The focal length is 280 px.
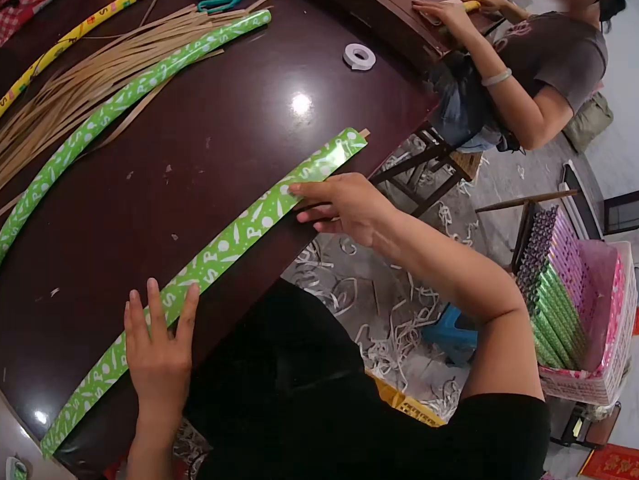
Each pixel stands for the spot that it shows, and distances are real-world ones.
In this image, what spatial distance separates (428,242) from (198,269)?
0.249 meters

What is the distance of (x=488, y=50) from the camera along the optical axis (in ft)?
1.156

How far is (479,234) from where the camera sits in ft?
4.709

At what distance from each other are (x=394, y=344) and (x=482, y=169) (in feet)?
3.966

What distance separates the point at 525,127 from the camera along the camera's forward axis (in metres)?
0.391

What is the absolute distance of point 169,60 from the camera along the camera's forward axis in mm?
297

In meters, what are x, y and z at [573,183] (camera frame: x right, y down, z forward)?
(2.439, -0.549, 1.807)

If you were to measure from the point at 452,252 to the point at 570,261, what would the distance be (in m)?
1.147

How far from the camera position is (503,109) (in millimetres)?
406

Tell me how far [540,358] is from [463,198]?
96.4 cm

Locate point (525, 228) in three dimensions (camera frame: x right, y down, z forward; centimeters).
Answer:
(92.3, -5.1, 100.7)

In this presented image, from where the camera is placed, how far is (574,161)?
2028 millimetres

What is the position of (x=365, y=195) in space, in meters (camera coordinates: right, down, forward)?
(0.047, -0.046, 0.286)

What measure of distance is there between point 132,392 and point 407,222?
1.190 feet

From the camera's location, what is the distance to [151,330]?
0.805ft

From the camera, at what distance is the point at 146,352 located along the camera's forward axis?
0.224 metres

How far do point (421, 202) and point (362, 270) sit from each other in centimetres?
39.4

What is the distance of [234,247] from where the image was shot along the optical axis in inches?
11.58
